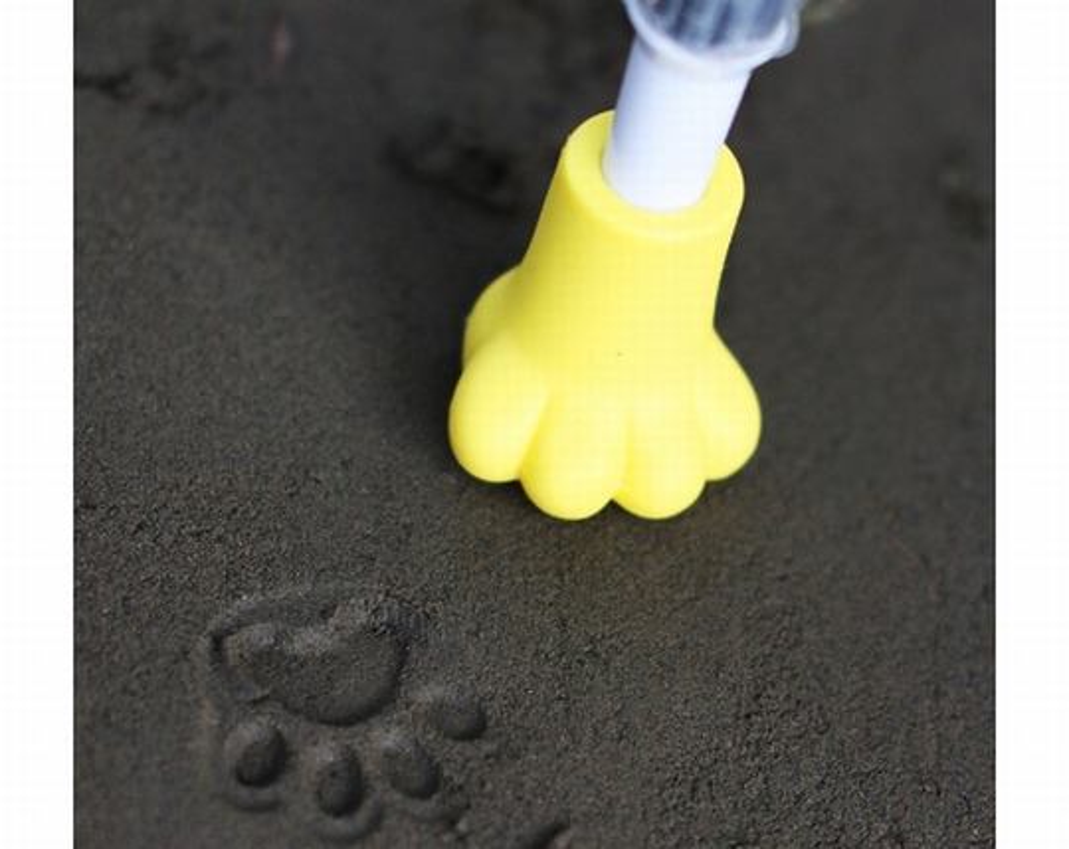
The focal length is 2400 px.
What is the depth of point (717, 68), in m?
0.27
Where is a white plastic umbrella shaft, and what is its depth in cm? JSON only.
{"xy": [668, 131], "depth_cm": 28.0}
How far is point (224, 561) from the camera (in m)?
0.30
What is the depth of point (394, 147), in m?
0.35
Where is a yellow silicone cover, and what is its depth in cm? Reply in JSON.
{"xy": [608, 351], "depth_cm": 30.0}
